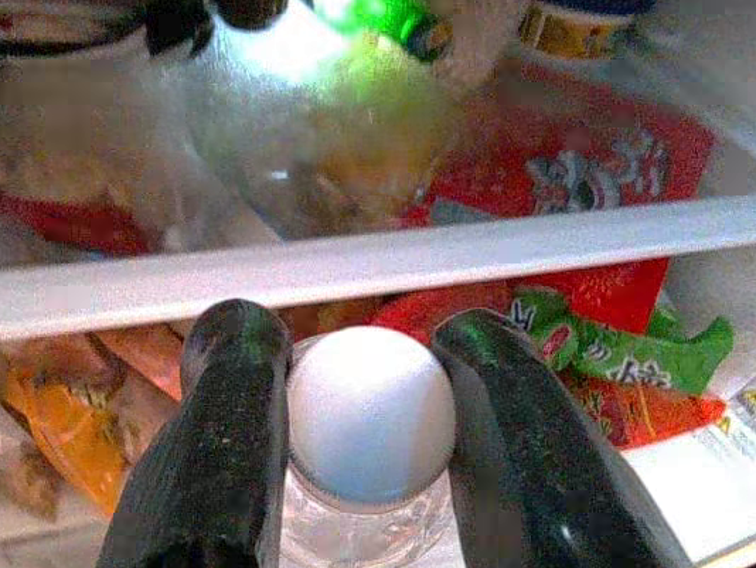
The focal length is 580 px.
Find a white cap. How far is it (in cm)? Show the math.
Position in the image: (371, 407)
Edges: (370, 327), (370, 504)
Size in the image = 504 − 327 = 177 px
Actual size ≈ 2.7 cm
Depth = focal length × actual size / size in the image = 580 × 2.7 / 177 = 8.8 cm
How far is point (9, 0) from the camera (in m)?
0.357
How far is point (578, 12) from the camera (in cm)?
43.3
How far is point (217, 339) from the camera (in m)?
0.089
